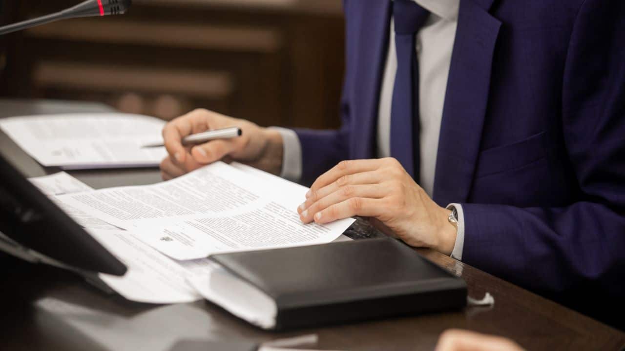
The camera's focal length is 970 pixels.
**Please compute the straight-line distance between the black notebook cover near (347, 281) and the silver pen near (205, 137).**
About 475 mm

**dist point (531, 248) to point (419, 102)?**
About 323 mm

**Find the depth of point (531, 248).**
About 990 mm

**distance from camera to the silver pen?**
About 1214 mm

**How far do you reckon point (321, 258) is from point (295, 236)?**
About 91 mm

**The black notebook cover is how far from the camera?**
About 789 mm

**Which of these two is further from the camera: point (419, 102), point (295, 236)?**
Point (419, 102)

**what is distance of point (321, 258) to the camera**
About 825 mm

